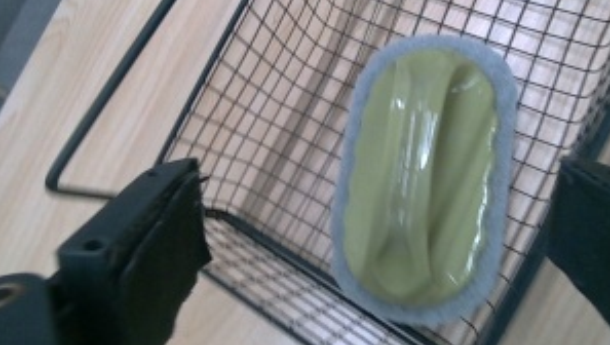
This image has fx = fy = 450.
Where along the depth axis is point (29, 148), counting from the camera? Roughly 13.3 in.
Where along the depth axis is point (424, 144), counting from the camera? Roughly 7.3 in.
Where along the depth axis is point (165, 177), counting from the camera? Roughly 3.4 in.
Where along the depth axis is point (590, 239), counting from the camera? Roughly 3.2 in.
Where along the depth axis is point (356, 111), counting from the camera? Roughly 8.7 in.
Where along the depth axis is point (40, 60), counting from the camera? Roughly 13.8 in.
